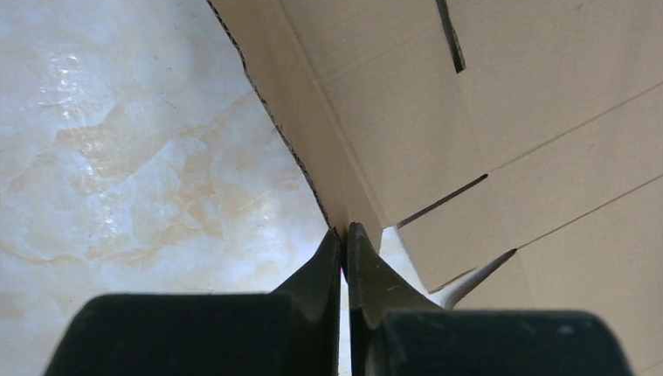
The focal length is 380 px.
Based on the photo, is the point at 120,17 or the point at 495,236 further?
the point at 495,236

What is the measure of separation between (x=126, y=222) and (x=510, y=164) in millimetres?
199

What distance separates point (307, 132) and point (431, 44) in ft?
0.236

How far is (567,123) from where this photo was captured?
0.661ft

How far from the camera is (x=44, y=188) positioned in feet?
0.546

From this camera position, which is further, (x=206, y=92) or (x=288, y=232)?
(x=288, y=232)

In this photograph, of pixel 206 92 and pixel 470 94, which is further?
pixel 470 94

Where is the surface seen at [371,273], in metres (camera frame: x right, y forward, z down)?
(0.010, 0.096, 0.022)

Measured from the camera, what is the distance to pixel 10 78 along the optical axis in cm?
15.0

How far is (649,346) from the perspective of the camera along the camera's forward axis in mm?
287

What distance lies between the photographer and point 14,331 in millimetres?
188

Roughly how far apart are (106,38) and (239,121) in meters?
0.060

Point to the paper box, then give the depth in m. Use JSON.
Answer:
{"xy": [494, 105], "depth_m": 0.191}

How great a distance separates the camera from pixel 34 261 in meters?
0.177

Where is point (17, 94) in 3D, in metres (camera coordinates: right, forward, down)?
(-0.124, 0.152, -0.037)

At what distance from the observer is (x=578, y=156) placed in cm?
21.1

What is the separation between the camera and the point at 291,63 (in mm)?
167

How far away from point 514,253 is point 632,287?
4.34 inches
